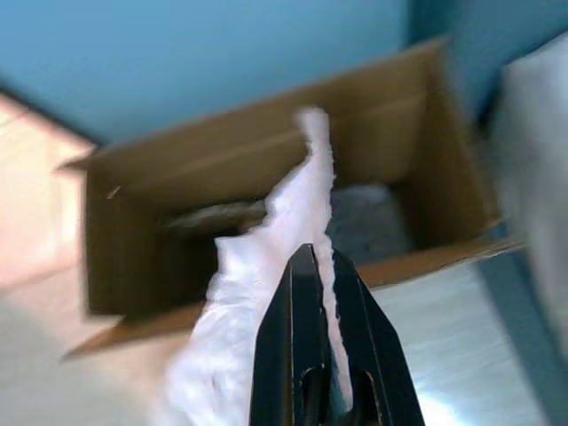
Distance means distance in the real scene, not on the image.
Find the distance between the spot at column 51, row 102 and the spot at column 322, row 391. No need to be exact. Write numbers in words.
Forty-two centimetres.
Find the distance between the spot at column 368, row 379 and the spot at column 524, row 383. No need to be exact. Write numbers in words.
Sixty-six centimetres.
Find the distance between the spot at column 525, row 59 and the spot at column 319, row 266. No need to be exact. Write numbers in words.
Thirty-nine centimetres.
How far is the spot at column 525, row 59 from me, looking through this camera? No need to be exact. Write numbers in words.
Thirty-five centimetres.
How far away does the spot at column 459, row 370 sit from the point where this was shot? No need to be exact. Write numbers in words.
Fifty-eight centimetres.
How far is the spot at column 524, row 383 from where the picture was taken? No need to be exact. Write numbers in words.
Fifty-six centimetres.
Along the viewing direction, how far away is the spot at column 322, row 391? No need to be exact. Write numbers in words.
Seven centimetres.
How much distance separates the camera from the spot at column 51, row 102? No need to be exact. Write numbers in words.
Thirty-seven centimetres.
